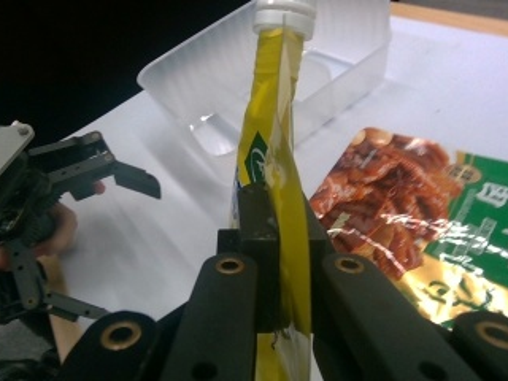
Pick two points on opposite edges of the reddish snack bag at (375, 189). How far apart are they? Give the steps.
True size ≈ 8.9 cm
Opposite edges: (335, 166), (427, 220)
Size in pixels = √((427 − 335)² + (220 − 166)²) = 107 px
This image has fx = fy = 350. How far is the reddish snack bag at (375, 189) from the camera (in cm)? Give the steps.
Depth = focal length × true size ÷ size in pixels = 350 × 8.9 ÷ 107 = 29.1 cm
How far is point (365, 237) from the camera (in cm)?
25.3
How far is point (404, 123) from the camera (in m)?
0.33
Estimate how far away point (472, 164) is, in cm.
26.9
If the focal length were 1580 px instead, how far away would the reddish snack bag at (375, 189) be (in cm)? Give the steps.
Depth = focal length × true size ÷ size in pixels = 1580 × 8.9 ÷ 107 = 131.4 cm
